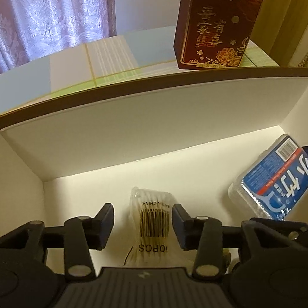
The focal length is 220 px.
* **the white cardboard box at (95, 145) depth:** 7.7 inches
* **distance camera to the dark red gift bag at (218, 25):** 10.0 inches
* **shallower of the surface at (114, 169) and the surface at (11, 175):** the surface at (11, 175)
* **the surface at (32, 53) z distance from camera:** 42.0 inches
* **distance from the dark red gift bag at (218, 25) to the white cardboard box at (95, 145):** 9.1 inches
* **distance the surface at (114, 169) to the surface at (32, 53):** 48.8 inches
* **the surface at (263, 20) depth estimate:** 19.2 inches
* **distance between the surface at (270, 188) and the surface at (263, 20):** 22.8 inches
